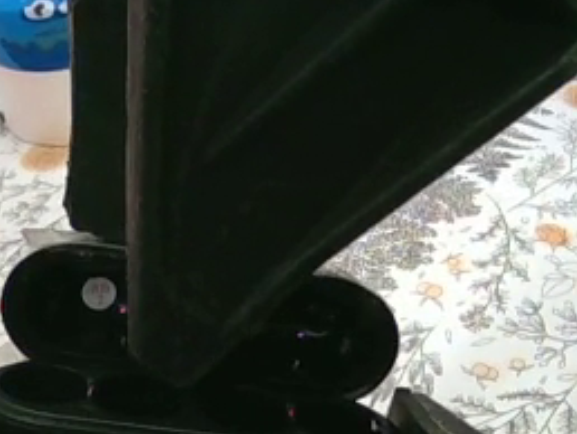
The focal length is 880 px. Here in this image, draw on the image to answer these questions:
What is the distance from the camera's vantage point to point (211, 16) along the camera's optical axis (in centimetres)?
11.6

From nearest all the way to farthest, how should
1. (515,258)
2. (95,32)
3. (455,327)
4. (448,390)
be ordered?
(95,32), (448,390), (455,327), (515,258)

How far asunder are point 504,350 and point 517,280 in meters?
0.059

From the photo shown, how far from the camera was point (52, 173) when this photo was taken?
2.096 ft

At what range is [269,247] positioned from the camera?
0.416ft

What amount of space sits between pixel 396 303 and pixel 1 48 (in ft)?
1.118

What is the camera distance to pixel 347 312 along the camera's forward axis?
0.133m

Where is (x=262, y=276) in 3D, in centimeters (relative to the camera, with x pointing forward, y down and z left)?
(12.7, 0.9, 0.4)

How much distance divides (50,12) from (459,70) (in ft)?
1.758

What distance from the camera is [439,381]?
467mm

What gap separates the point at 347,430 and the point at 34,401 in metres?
0.047

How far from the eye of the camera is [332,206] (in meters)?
0.128

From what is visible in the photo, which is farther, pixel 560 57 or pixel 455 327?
pixel 455 327

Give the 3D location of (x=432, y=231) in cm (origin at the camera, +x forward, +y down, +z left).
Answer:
(57.1, 1.0, -9.1)

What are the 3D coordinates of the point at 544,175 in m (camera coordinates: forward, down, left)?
(0.615, -0.026, -0.171)

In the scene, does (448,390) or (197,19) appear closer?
(197,19)

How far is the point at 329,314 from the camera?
0.434 ft

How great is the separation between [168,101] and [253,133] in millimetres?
12

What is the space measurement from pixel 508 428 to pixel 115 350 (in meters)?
0.352

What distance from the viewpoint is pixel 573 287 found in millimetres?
525

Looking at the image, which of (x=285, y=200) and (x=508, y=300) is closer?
(x=285, y=200)

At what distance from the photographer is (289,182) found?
125mm

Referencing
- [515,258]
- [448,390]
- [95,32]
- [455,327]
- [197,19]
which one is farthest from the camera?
[515,258]
